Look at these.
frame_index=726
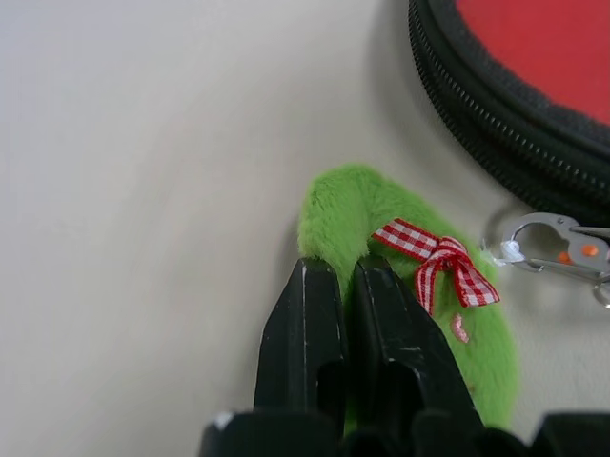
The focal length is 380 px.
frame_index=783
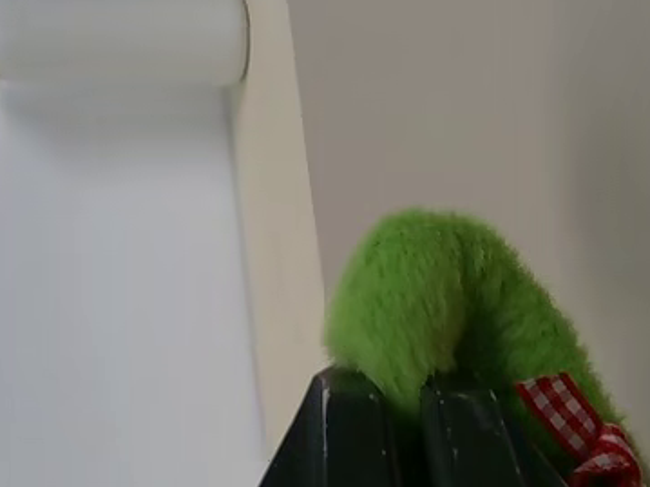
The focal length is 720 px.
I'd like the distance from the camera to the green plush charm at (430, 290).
Approximately 3.6 inches.
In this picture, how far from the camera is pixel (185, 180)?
Approximately 25.1 inches.
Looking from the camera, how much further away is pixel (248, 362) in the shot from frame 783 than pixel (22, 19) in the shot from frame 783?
Approximately 6.2 inches.
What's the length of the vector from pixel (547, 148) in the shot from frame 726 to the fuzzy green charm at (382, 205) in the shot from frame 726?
Approximately 1.7 inches.
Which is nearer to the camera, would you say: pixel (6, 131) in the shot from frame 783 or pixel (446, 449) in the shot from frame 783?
Pixel (446, 449) in the shot from frame 783.
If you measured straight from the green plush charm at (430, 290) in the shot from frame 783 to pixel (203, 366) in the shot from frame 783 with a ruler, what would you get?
Approximately 21.7 inches.
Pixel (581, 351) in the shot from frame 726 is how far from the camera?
Approximately 3.8 inches.
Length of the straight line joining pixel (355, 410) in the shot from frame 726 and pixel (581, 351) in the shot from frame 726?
Approximately 2.7 inches.
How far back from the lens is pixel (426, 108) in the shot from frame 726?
Approximately 4.9 inches.
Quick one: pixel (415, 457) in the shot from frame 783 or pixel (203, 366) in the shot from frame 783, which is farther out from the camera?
Pixel (203, 366) in the shot from frame 783.
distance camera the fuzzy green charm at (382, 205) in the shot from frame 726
Approximately 4.1 inches.
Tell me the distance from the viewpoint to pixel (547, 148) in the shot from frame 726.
Approximately 3.7 inches.
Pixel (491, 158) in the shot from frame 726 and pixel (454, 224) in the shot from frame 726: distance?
Approximately 0.9 inches.
